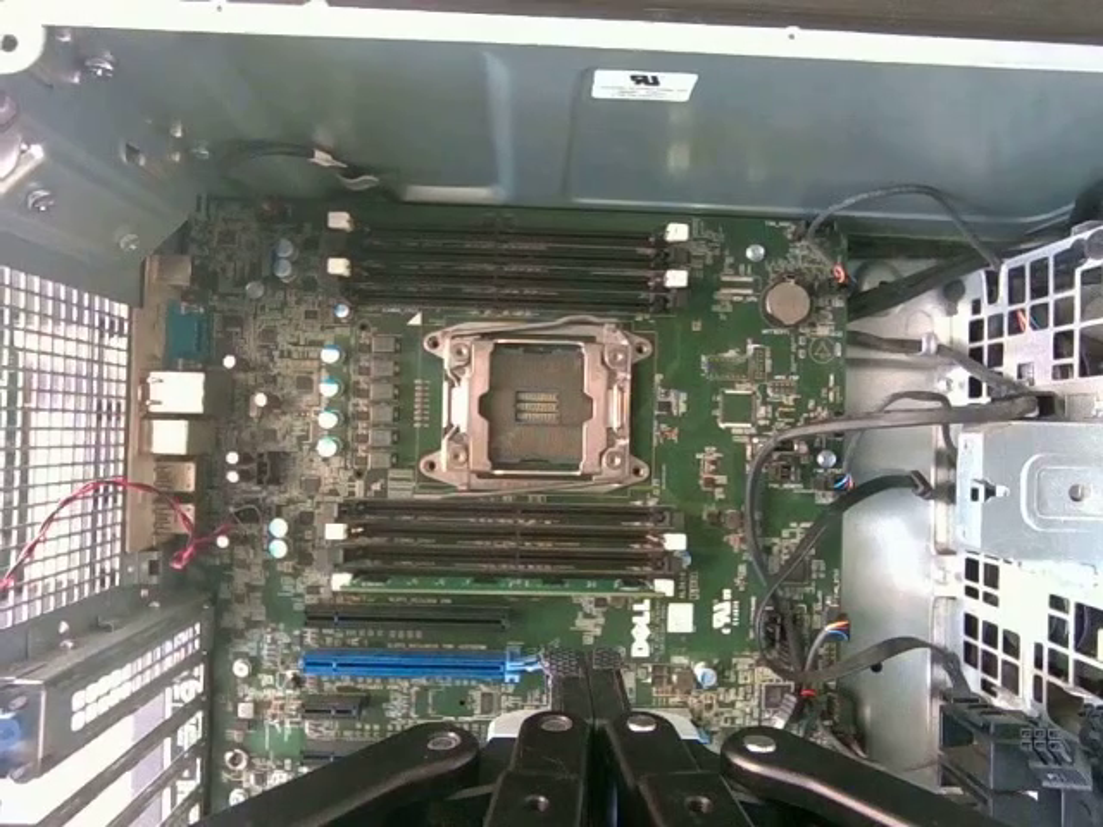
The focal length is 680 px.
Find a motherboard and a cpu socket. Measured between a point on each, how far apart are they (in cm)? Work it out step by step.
Motherboard: pixel (476, 422), depth ~ 30.4 cm
Cpu socket: pixel (538, 395), depth ~ 31.1 cm
Gap in the image plane ~ 3.0 cm
Depth gap = 31.1 - 30.4 = 0.7 cm
Straight-line distance = sqrt(gap in the image plane**2 + depth gap**2) = sqrt(3.0**2 + 0.7**2) = 3.1 cm
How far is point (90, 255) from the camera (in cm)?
23.3
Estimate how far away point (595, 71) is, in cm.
19.8
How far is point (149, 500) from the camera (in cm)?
28.5
